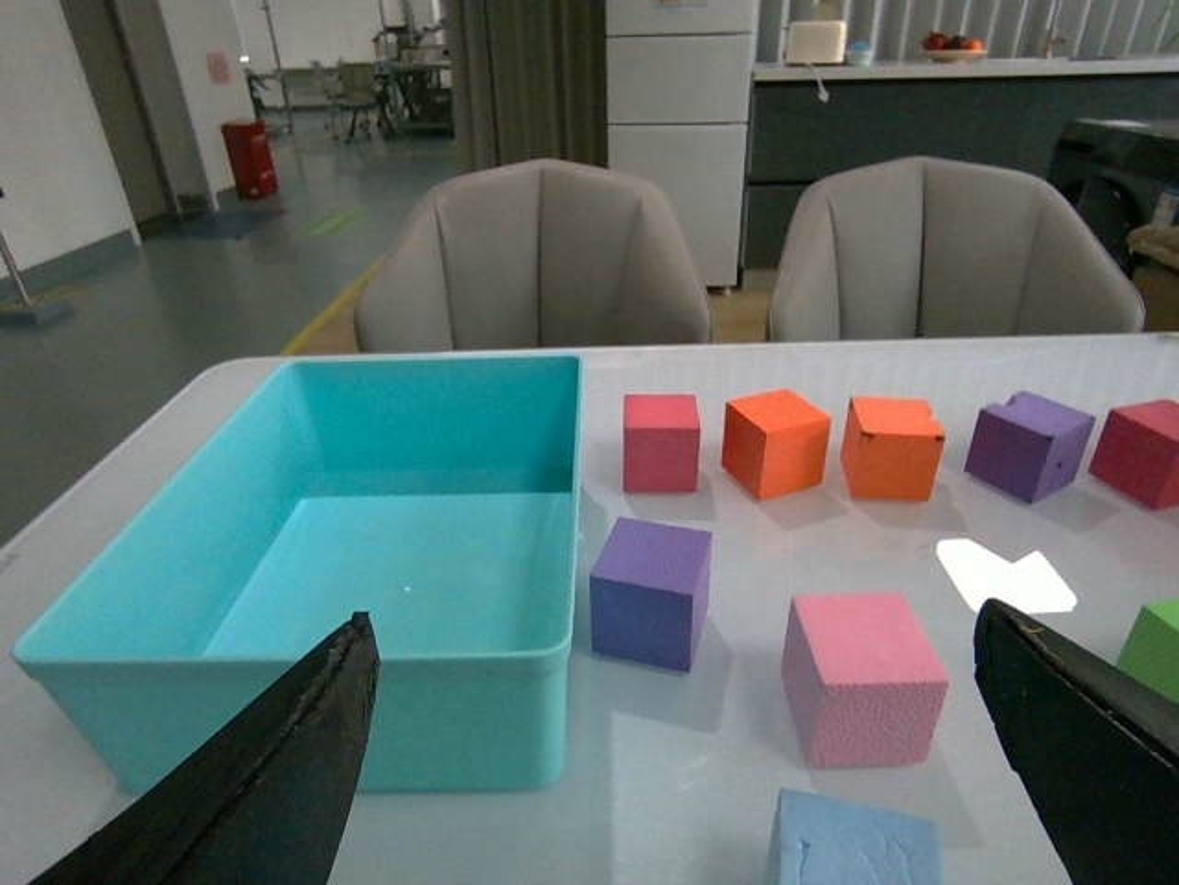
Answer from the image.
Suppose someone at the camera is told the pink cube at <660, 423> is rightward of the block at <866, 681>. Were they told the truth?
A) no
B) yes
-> A)
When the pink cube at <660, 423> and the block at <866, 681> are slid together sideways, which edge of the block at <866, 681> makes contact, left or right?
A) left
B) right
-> A)
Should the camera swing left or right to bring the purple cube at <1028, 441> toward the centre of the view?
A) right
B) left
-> A)
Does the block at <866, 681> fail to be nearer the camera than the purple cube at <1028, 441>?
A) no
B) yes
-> A)
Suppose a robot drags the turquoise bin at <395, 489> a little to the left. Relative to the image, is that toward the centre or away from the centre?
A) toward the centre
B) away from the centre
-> B)
